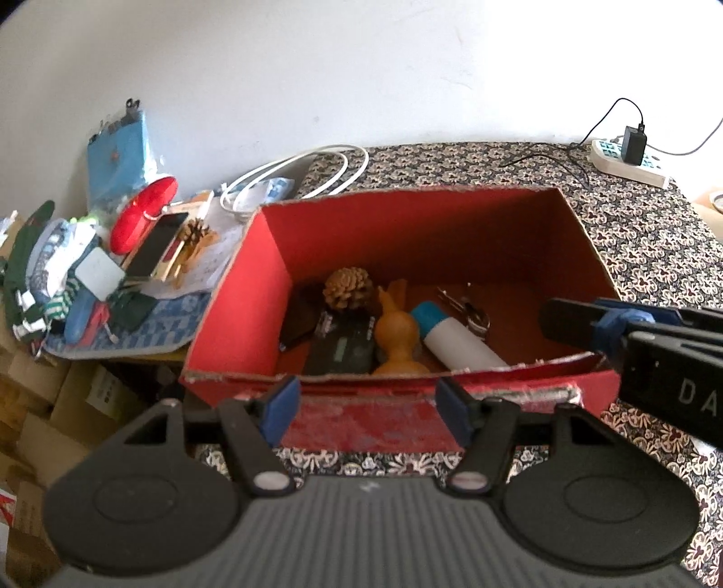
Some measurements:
Is the spot at column 240, row 384 located more distant from the camera compared to the spot at column 331, row 148?
[1] No
[2] Yes
[1]
Which is farther away in this picture, the spot at column 302, row 79 or the spot at column 398, row 271?
[1] the spot at column 398, row 271
[2] the spot at column 302, row 79
[2]
what depth is the spot at column 340, row 204 at
[1] 14.1 centimeters
[2] 30.3 centimeters
[2]
What's the distance to the spot at column 534, row 211 from the camera position?
[1] 28.5 centimeters
[2] 15.3 centimeters
[1]
